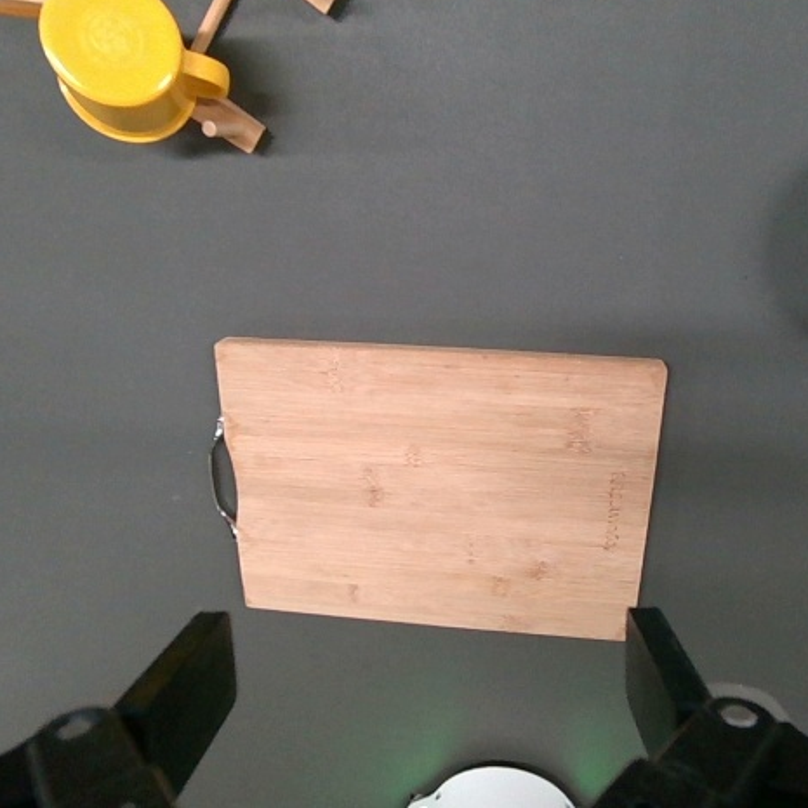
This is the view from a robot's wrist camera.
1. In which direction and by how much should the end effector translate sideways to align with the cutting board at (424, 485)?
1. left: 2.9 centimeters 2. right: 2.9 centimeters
1
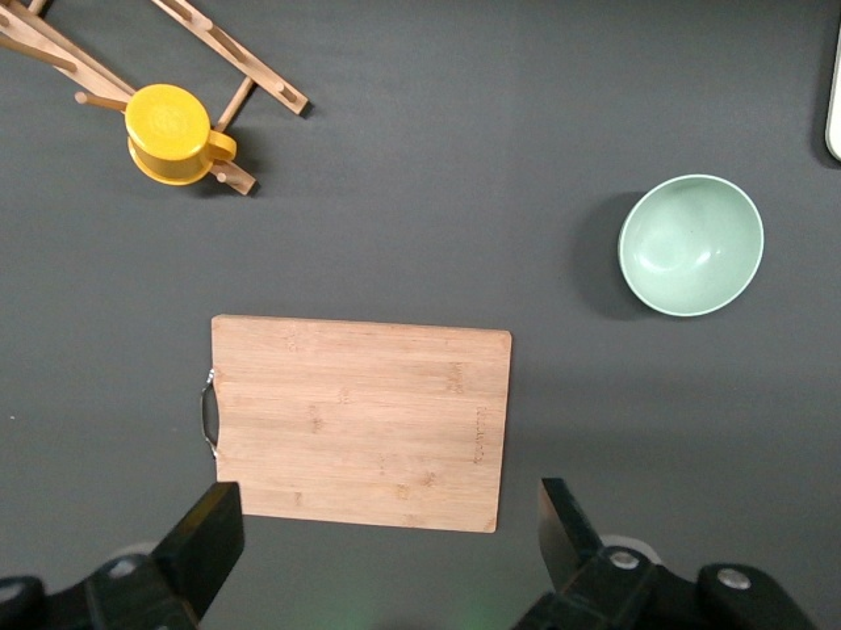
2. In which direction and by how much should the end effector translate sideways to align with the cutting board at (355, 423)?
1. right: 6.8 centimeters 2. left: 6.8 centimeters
2
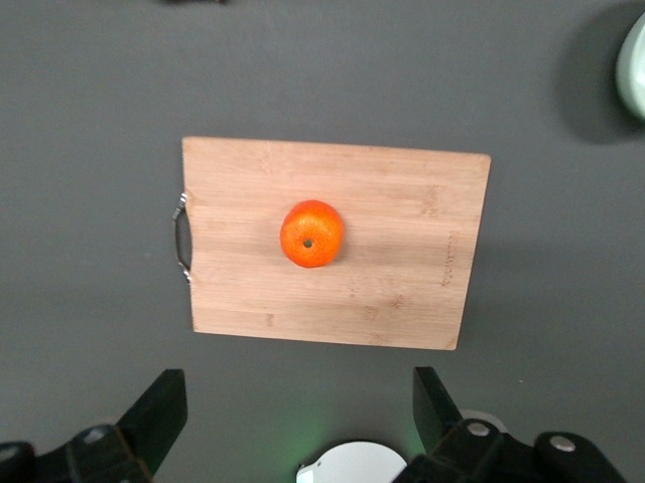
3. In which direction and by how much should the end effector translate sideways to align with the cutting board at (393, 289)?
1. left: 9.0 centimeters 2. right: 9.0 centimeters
2
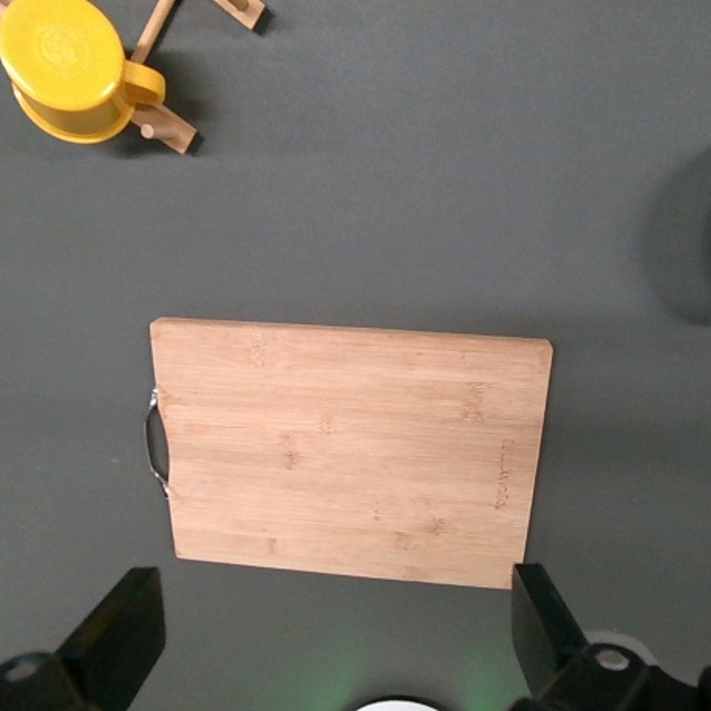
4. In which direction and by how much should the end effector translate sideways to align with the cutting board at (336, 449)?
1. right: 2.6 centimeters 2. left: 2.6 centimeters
2
